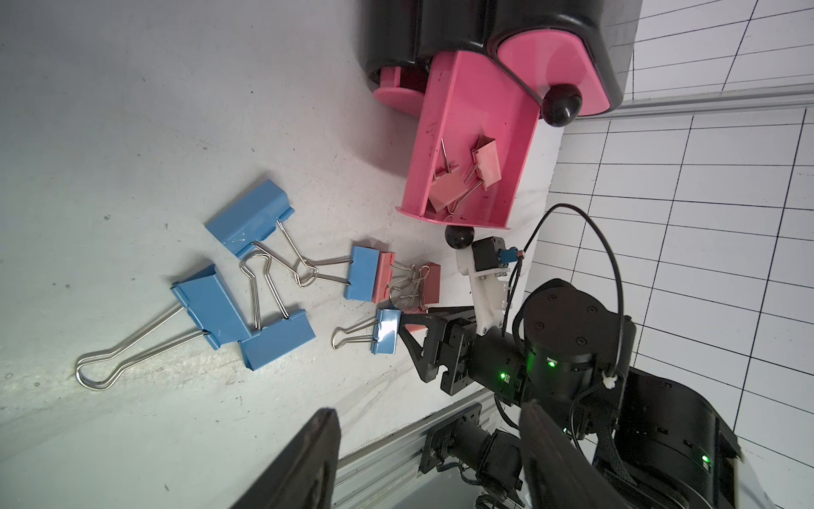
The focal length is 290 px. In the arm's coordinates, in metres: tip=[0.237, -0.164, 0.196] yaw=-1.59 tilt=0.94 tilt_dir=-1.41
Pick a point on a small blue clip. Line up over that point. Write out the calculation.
Small blue clip: pixel (244, 223)
Spot straight below the gripper: (220, 288)
Error right in the picture ≈ 0.022 m
Error up in the picture ≈ 0.036 m
Picture right, in the arm's axes = (cos(yaw), sin(yaw)) = (cos(-1.59), sin(-1.59)) = (-0.019, -1.000)
Picture up, in the arm's axes = (-sin(yaw), cos(yaw)) = (1.000, -0.019)
Move = error right × picture right + error up × picture up = 0.022 × (-0.019, -1.000) + 0.036 × (1.000, -0.019) = (0.036, -0.023) m
Goal = tip + move = (0.237, -0.164) + (0.036, -0.023) = (0.273, -0.187) m
Length of the move = √(0.036² + (-0.023)²) = 0.043 m
Already lined up (within 0.02 m)? 0.043 ≥ 0.02, so no
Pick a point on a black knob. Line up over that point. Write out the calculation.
Black knob: pixel (564, 98)
Spot straight below the gripper: (220, 288)
Error right in the picture ≈ 0.209 m
Error up in the picture ≈ 0.116 m
Picture right, in the arm's axes = (cos(yaw), sin(yaw)) = (cos(-1.59), sin(-1.59)) = (-0.019, -1.000)
Picture up, in the arm's axes = (-sin(yaw), cos(yaw)) = (1.000, -0.019)
Move = error right × picture right + error up × picture up = 0.209 × (-0.019, -1.000) + 0.116 × (1.000, -0.019) = (0.112, -0.211) m
Goal = tip + move = (0.237, -0.164) + (0.112, -0.211) = (0.349, -0.375) m
Length of the move = √(0.112² + (-0.211)²) = 0.239 m
Already lined up (within 0.02 m)? 0.239 ≥ 0.02, so no
